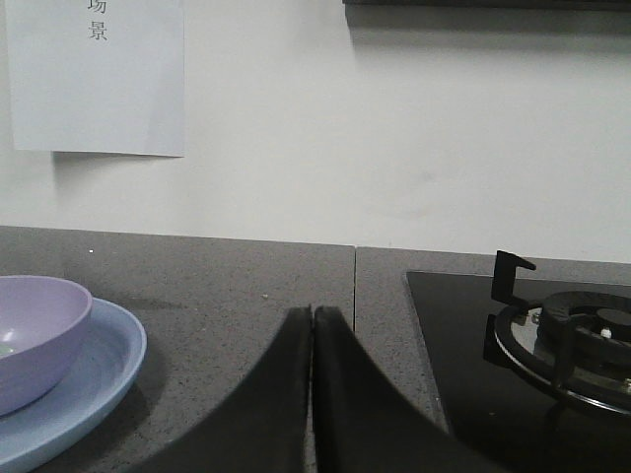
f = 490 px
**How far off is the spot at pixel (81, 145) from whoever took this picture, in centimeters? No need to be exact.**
~65 cm

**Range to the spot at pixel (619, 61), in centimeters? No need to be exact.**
~61 cm

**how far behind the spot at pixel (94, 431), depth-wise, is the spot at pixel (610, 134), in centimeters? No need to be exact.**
~36 cm

